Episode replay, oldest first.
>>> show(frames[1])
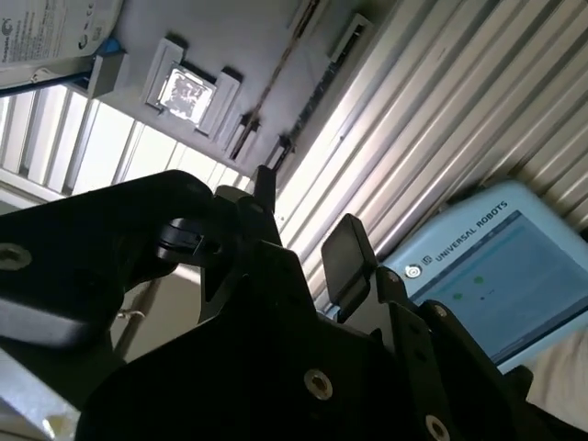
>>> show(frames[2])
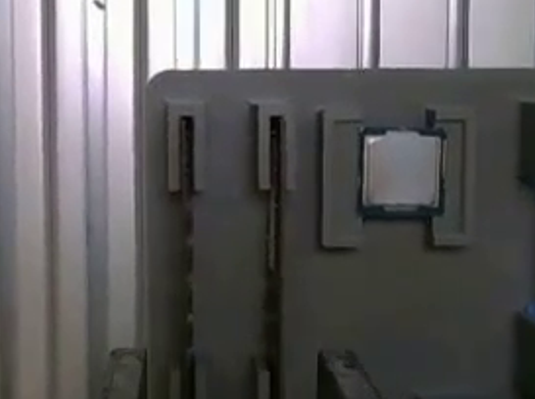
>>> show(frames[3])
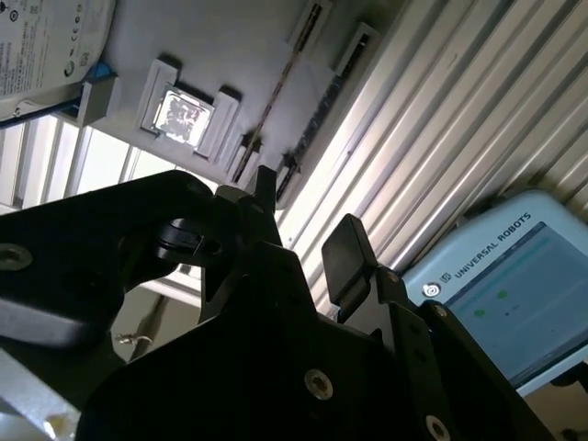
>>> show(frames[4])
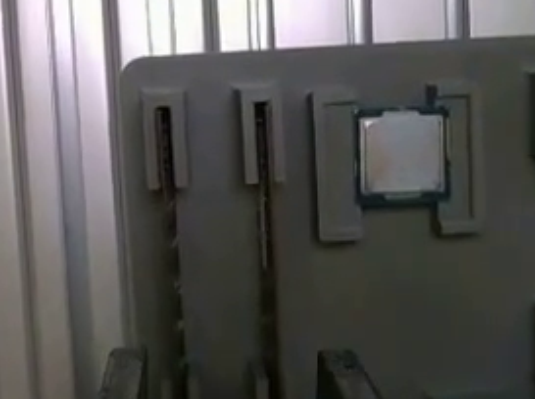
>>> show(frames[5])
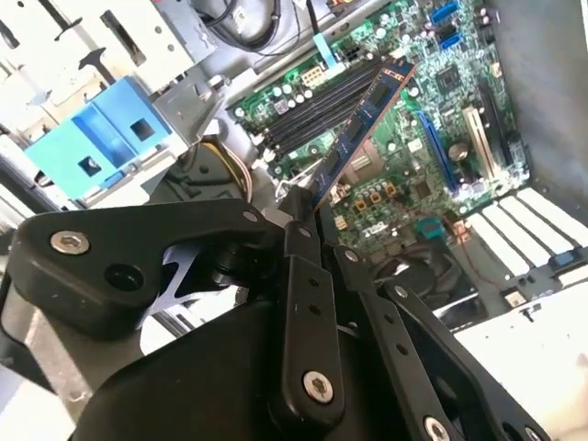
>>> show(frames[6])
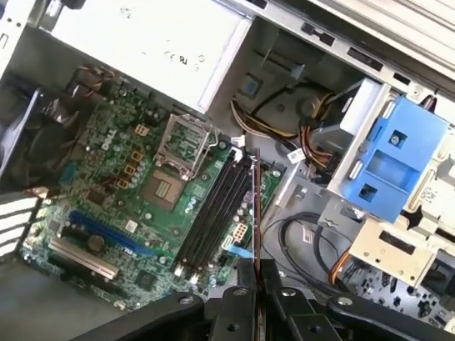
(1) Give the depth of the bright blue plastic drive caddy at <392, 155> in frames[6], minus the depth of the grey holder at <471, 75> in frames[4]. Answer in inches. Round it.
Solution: -3 inches
